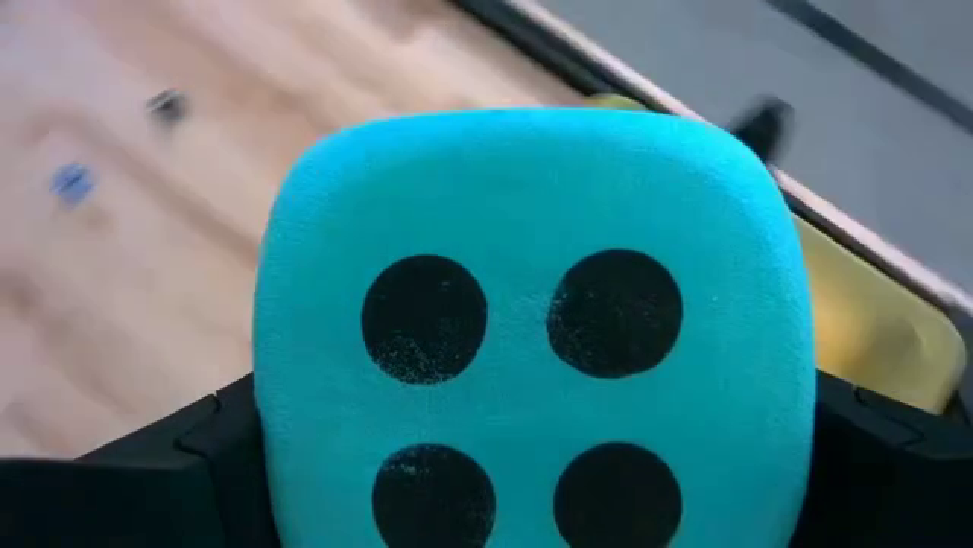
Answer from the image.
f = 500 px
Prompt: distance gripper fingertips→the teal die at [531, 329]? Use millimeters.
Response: 44 millimeters

